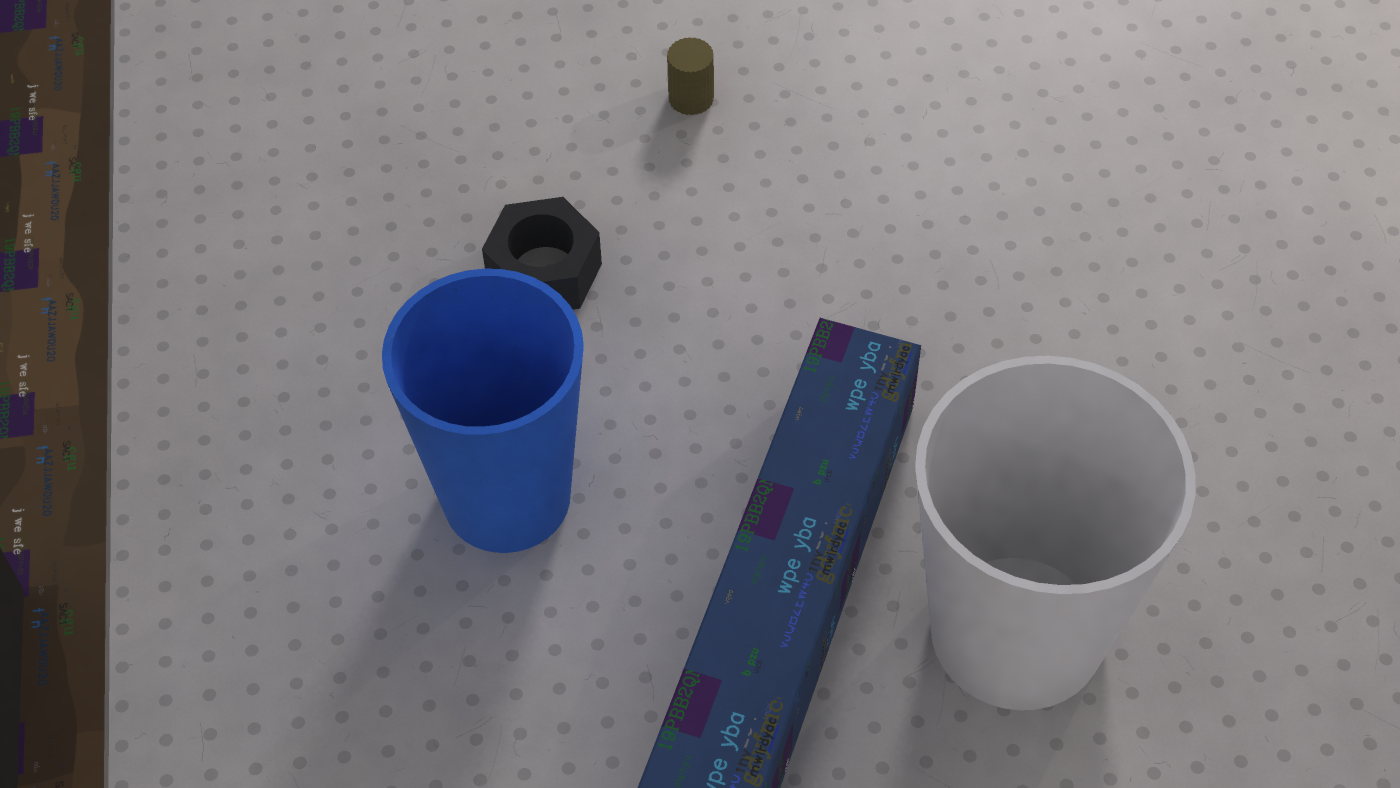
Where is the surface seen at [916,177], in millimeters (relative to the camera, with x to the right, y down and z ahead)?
(85, -85, 873)

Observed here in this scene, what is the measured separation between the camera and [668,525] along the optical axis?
0.787 metres

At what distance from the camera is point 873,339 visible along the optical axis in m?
0.780

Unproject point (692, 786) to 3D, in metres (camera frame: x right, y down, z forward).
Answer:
(-0.002, 0.122, 0.688)

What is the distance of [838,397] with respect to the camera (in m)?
0.767

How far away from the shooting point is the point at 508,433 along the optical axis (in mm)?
701

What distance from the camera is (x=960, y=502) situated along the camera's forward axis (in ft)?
2.413

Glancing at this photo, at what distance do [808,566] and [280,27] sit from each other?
35.1 centimetres

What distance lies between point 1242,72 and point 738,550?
323 mm

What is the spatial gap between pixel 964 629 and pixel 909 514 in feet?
0.298

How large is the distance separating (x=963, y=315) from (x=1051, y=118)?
0.105 m

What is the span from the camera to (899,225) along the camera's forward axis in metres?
0.860

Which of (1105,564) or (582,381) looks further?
(582,381)

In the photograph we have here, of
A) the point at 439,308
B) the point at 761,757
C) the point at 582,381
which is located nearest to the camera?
the point at 761,757

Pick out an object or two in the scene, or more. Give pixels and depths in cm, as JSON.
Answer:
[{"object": "cap", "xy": [690, 76], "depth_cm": 87.2}]

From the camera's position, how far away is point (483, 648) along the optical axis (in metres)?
0.761

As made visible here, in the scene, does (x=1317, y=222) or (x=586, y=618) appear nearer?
(x=586, y=618)

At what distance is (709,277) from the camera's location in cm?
84.7
